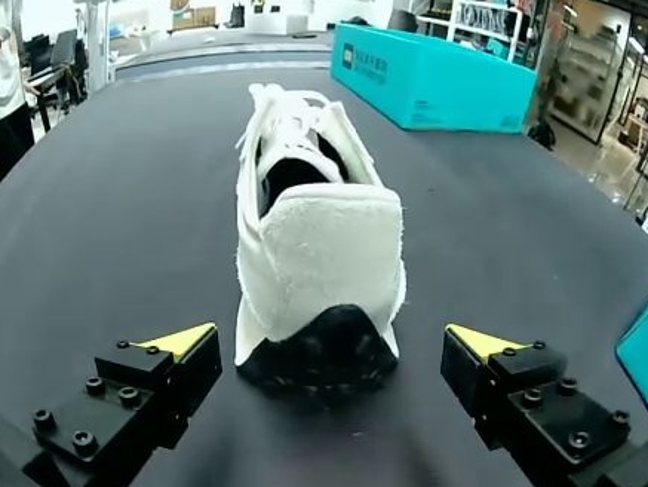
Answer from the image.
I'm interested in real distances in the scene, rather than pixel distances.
the spot at (175,251) / the spot at (555,125) distance	504.9 cm
camera depth of the spot at (315,305)	10.7 cm
distance from camera to the spot at (481,250)	25.2 cm
farther from lens, the spot at (476,21) or the spot at (485,168)	the spot at (476,21)
